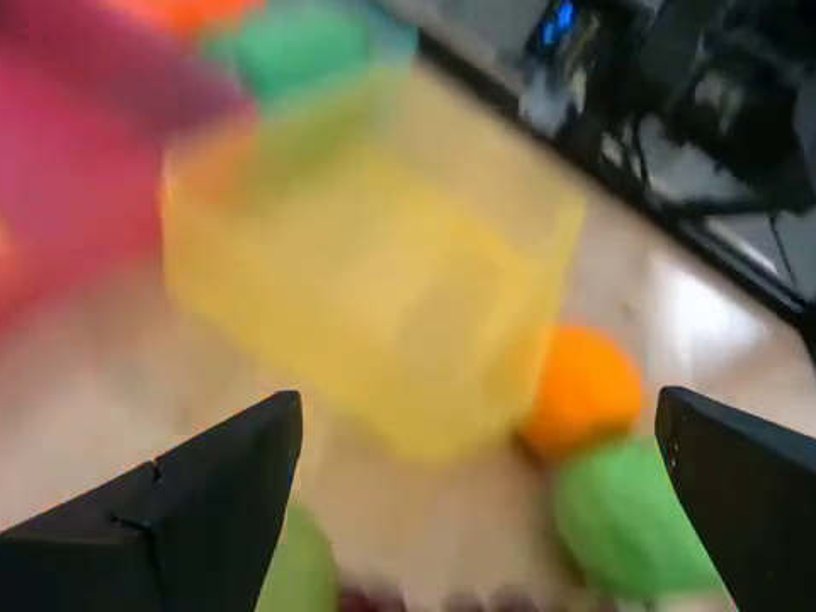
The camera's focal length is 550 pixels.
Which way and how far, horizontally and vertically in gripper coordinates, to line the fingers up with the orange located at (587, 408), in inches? It's 2.7 inches to the right and 3.3 inches down.
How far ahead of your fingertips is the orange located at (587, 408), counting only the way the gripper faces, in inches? I'd say 5.8 inches.
